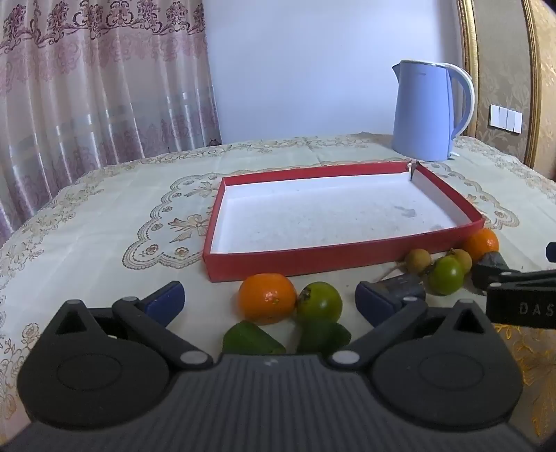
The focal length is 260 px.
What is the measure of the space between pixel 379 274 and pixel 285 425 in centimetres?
21.2

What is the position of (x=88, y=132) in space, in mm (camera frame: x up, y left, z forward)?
(314, 652, 715)

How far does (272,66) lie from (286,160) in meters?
0.830

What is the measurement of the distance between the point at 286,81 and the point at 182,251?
1092 mm

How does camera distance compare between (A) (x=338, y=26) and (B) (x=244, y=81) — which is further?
(B) (x=244, y=81)

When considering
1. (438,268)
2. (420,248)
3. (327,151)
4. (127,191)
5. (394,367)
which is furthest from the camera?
(327,151)

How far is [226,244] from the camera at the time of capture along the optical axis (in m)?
0.288

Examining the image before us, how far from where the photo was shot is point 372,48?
2.879 ft

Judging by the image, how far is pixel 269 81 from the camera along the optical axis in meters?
1.132

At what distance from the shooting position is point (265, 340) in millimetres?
149

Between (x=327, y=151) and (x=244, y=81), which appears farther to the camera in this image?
(x=244, y=81)

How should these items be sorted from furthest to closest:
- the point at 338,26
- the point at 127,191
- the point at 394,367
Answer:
the point at 338,26 → the point at 127,191 → the point at 394,367

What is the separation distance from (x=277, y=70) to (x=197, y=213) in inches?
40.32

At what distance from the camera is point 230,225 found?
322 mm

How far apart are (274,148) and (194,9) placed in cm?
111.1

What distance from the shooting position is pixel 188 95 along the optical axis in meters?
1.172

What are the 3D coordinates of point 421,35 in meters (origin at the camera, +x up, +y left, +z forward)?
(0.779, -0.632, 0.740)

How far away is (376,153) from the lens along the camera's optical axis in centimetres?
54.5

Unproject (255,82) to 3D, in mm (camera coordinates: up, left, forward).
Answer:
(686, 79, 1156)

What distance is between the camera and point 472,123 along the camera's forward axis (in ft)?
2.452

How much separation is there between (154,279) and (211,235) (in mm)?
78

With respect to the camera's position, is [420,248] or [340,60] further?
[340,60]

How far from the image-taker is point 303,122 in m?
1.191
